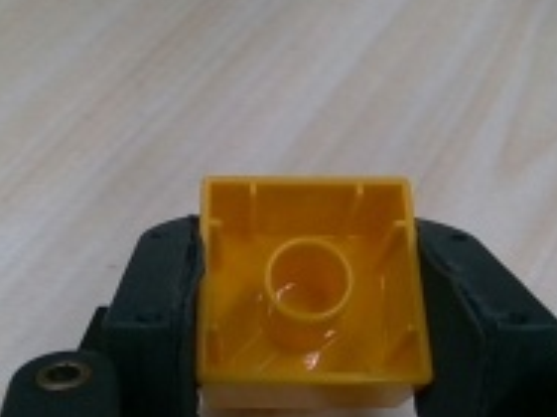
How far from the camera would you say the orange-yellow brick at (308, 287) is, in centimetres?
10.3cm
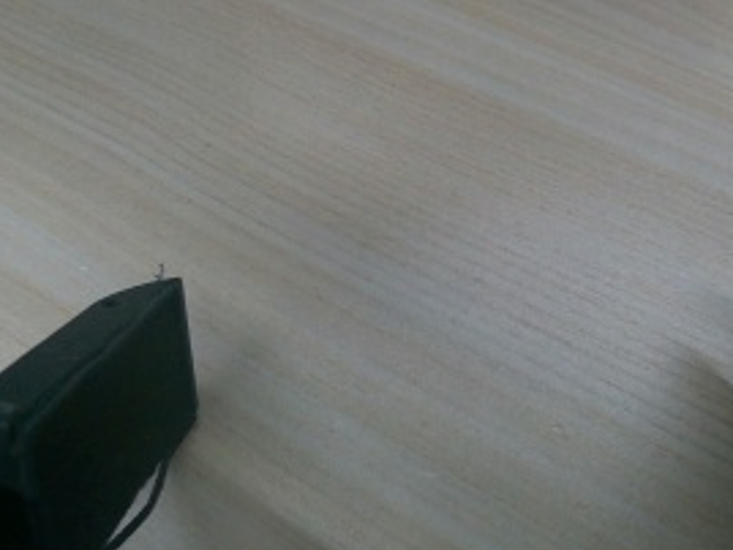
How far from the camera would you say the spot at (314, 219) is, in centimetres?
11.4cm
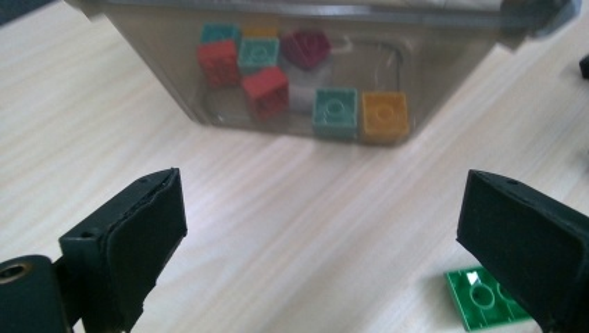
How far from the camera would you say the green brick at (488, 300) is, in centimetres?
17.1cm
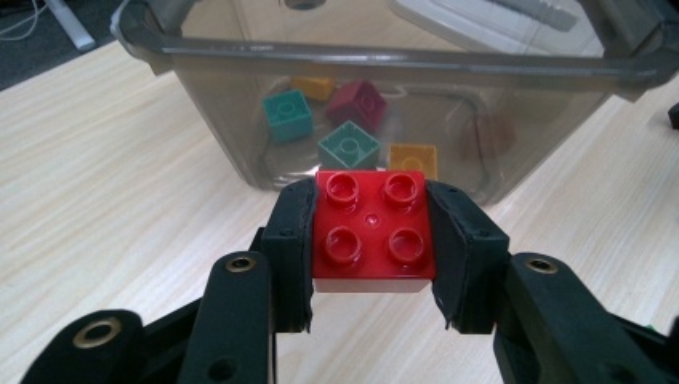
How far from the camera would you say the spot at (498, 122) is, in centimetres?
16.5cm
